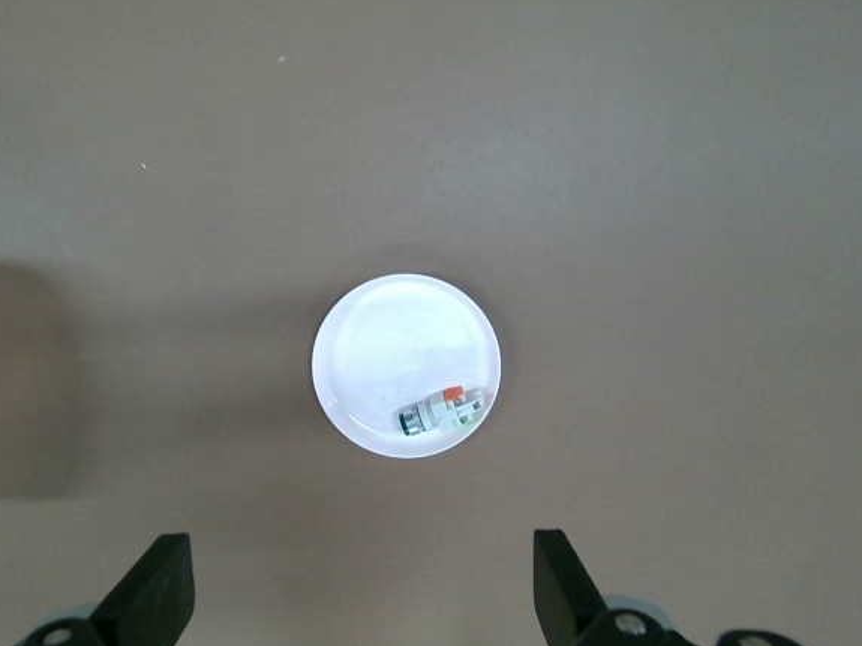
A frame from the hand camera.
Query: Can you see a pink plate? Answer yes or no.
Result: yes
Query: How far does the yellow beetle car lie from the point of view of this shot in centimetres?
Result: not in view
